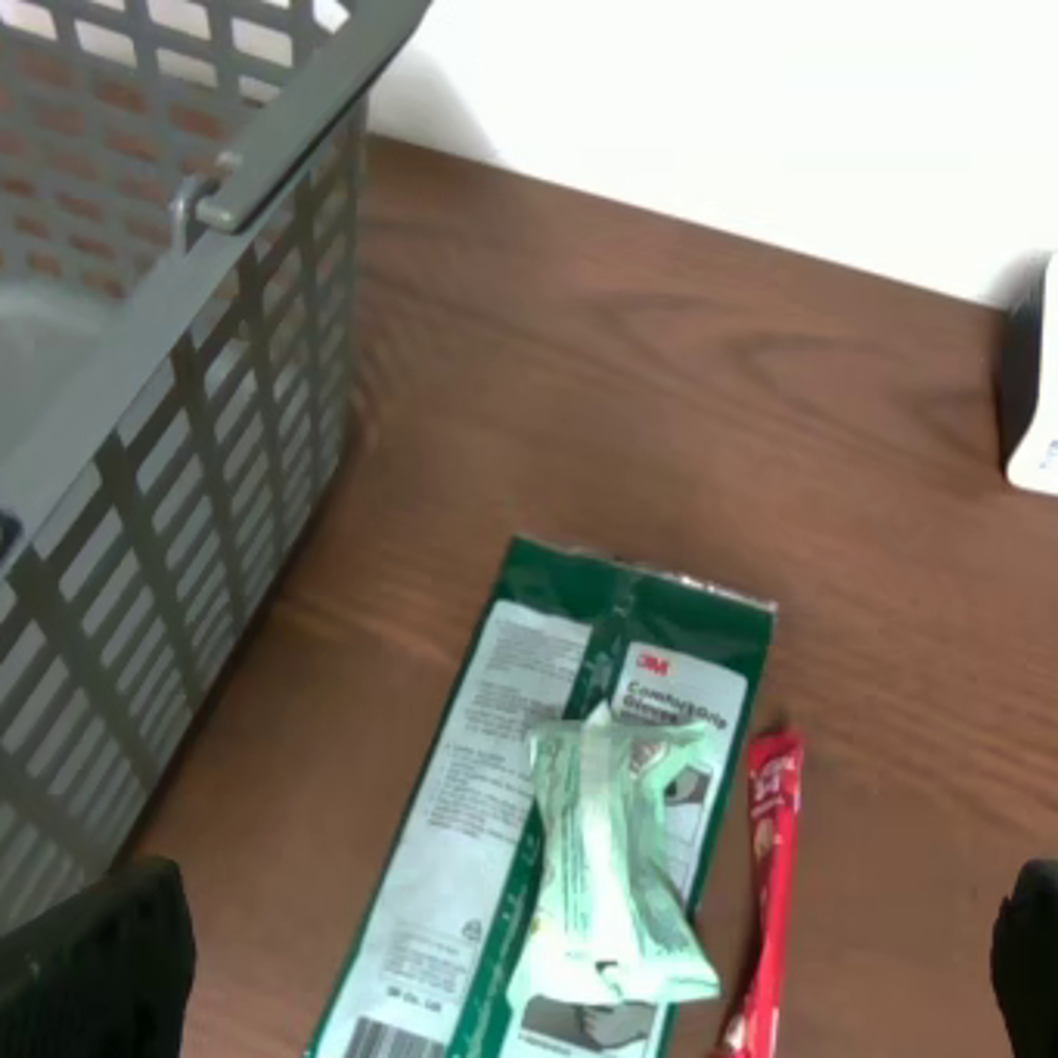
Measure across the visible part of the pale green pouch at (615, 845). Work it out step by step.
Physical size ≈ 11.1 cm
Edge pixels: (614, 1004), (617, 725)
Size in the image = √((617 - 614)² + (1004 - 725)²) = 279 px
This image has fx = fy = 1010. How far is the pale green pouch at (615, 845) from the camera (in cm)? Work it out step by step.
Depth = focal length × physical size / size in the image = 1010 × 11.1 / 279 = 40.2 cm
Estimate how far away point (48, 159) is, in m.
0.462
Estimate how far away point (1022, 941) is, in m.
0.091
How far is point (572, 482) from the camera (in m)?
0.554
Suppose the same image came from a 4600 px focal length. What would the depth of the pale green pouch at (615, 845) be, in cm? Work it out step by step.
Depth = focal length × physical size / size in the image = 4600 × 11.1 / 279 = 183.0 cm
